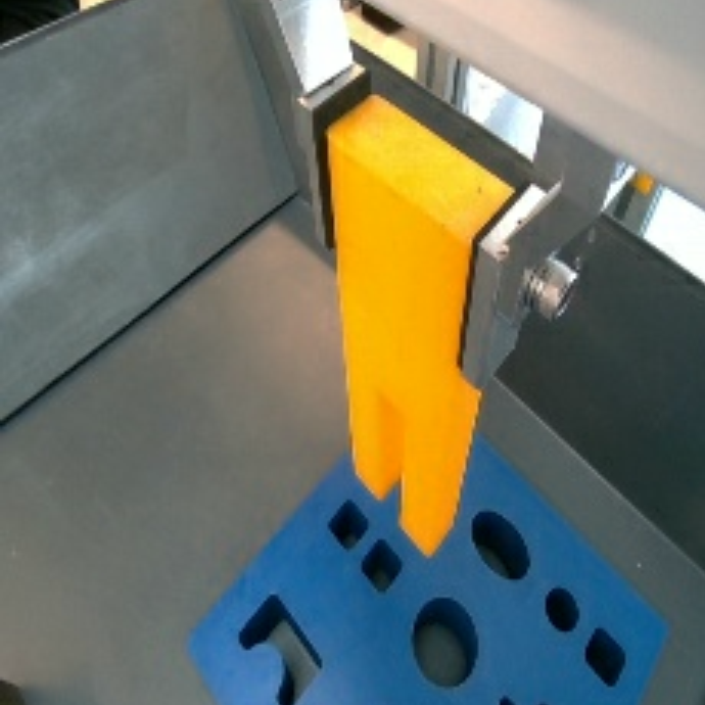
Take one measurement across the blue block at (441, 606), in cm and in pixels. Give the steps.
Actual span ≈ 29.2 cm
Endpoints: (216, 606), (648, 606)
Span in pixels = 648 − 216 = 432 px
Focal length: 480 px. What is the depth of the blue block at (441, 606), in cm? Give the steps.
Depth = focal length × actual span ÷ span in pixels = 480 × 29.2 ÷ 432 = 32.4 cm
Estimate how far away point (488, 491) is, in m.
0.359
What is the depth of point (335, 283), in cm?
51.5
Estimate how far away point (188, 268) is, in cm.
50.9
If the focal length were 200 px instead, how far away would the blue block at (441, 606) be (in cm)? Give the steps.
Depth = focal length × actual span ÷ span in pixels = 200 × 29.2 ÷ 432 = 13.5 cm
